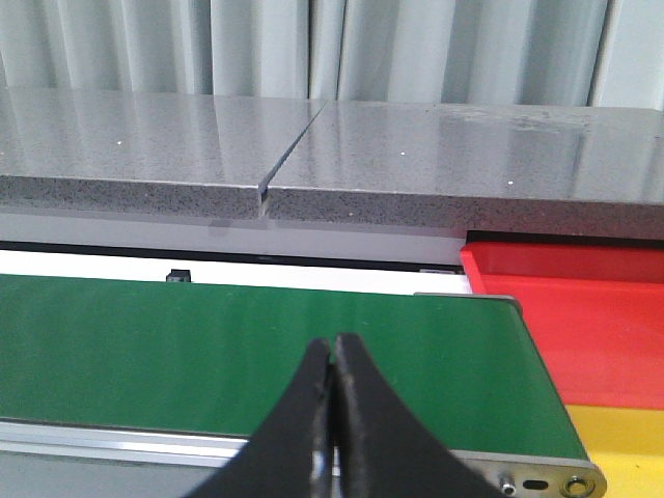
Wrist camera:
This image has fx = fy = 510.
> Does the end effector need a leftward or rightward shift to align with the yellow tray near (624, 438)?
The yellow tray near (624, 438) lies to the gripper's right.
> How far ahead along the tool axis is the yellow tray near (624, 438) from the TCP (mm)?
Along the tool axis, the yellow tray near (624, 438) sits beyond the tool tip by 172 millimetres.
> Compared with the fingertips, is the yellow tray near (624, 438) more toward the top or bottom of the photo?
The yellow tray near (624, 438) is nearer the bottom of the photo than the fingertips.
